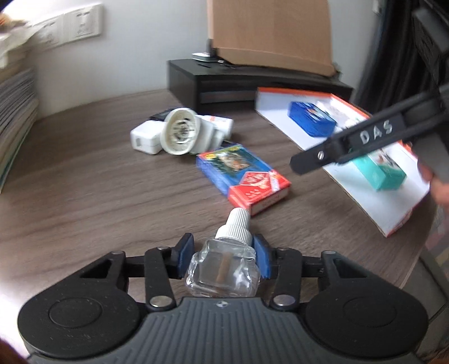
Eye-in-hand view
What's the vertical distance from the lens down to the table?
14.6 cm
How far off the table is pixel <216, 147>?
1.6 cm
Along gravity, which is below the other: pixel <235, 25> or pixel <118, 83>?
pixel <118, 83>
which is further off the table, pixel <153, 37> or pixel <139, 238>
pixel <153, 37>
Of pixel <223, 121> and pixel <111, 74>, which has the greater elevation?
pixel <111, 74>
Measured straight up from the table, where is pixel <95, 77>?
5.9 cm
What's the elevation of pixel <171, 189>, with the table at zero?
0.0 cm
